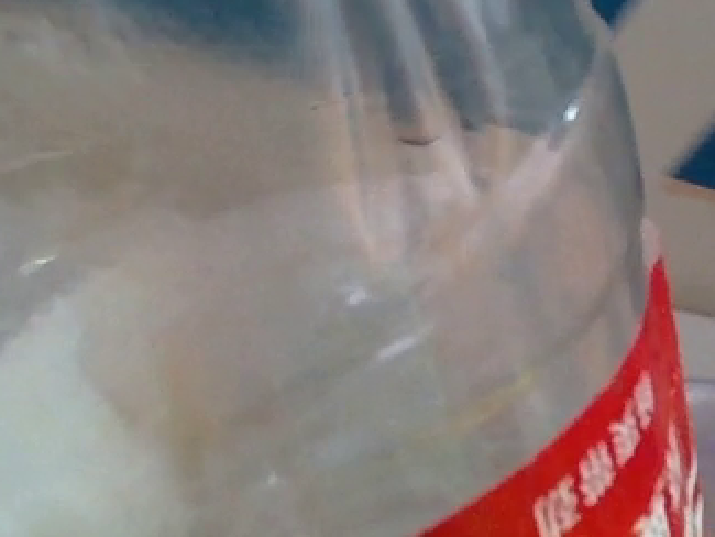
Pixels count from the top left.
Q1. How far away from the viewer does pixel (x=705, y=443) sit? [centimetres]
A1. 29.5 centimetres

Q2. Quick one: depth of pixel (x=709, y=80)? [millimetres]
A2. 606 millimetres

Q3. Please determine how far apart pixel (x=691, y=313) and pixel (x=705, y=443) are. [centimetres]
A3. 57.0 centimetres

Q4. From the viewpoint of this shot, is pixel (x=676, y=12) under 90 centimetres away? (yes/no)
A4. Yes

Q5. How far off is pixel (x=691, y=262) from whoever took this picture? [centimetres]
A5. 76.8 centimetres

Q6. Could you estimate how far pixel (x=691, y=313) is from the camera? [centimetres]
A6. 82.6 centimetres

